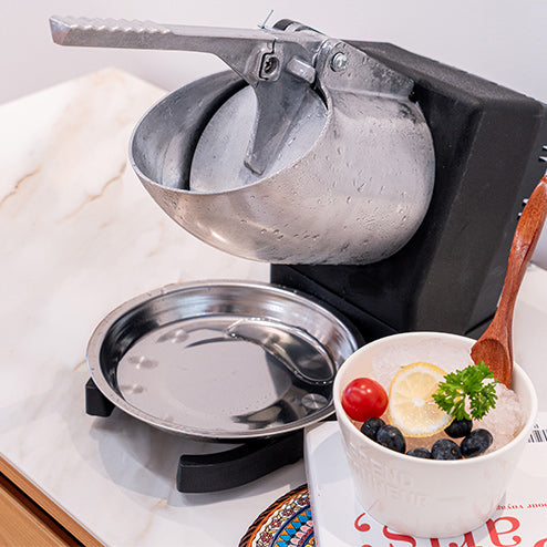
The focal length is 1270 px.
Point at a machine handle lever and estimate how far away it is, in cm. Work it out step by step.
Location: (189, 38)
Edge pixels: (50, 27), (313, 51)
Apparent size = √((313 − 50)² + (51 − 27)²) = 264 px
Physical size ≈ 16.0 cm
Depth = focal length × physical size / apparent size = 1270 × 16.0 / 264 = 77.0 cm
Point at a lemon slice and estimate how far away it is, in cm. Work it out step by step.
Location: (416, 401)
Edge pixels: (414, 363), (419, 436)
Apparent size = √((419 − 414)² + (436 − 363)²) = 73 px
Physical size ≈ 4.5 cm
Depth = focal length × physical size / apparent size = 1270 × 4.5 / 73 = 78.3 cm
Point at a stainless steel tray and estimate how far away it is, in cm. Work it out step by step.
Location: (220, 359)
Edge pixels: (88, 357), (344, 359)
Apparent size = √((344 − 88)² + (359 − 357)²) = 256 px
Physical size ≈ 19.4 cm
Depth = focal length × physical size / apparent size = 1270 × 19.4 / 256 = 96.2 cm
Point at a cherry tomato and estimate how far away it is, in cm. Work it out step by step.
Location: (364, 399)
Edge pixels: (342, 399), (386, 400)
Apparent size = √((386 − 342)² + (400 − 399)²) = 44 px
Physical size ≈ 2.7 cm
Depth = focal length × physical size / apparent size = 1270 × 2.7 / 44 = 77.9 cm
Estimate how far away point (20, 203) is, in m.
1.208
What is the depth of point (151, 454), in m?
0.897
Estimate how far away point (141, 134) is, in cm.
85.1
